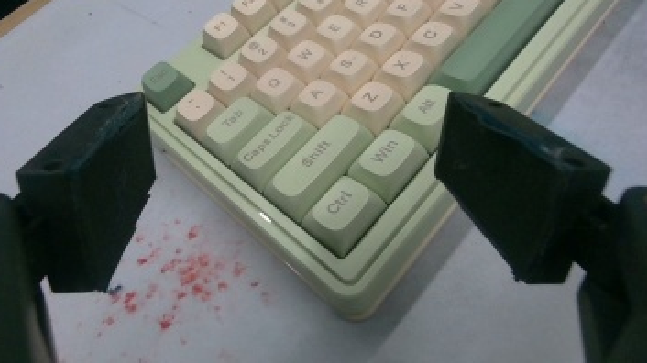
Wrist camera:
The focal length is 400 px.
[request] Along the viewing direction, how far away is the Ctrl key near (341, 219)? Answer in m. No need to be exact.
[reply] Roughly 0.12 m.
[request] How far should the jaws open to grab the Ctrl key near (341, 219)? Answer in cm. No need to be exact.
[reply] Roughly 2 cm.
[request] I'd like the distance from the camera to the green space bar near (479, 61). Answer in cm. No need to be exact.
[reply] Roughly 14 cm.
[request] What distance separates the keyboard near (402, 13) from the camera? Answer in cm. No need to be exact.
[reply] Roughly 17 cm.
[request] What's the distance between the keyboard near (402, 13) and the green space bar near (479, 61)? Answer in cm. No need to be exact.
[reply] Roughly 4 cm.
